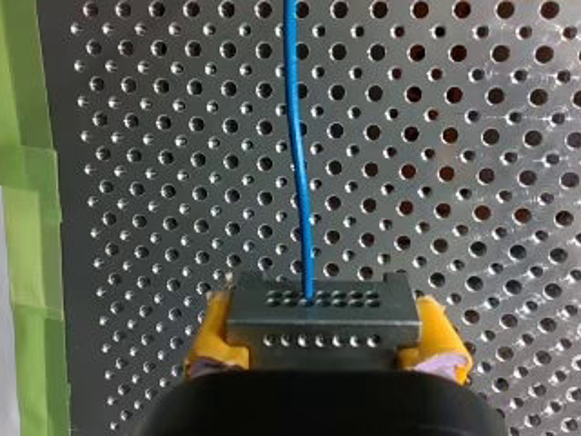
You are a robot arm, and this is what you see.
Operator: Figure out whether pixel (49, 95) or pixel (29, 349) is nearer the camera.
Robot: Pixel (49, 95).
Operator: Figure out whether pixel (211, 257) or pixel (64, 406) is nearer the camera.
Robot: Pixel (211, 257).
Operator: Figure out whether pixel (447, 235) or pixel (17, 376) is nearer the camera.
Robot: Pixel (447, 235).
Operator: depth of pixel (162, 257)
[metres]
Robot: Approximately 0.342 meters.
Operator: How far is pixel (211, 257) from pixel (17, 376)? [metres]
Robot: Approximately 0.184 meters.
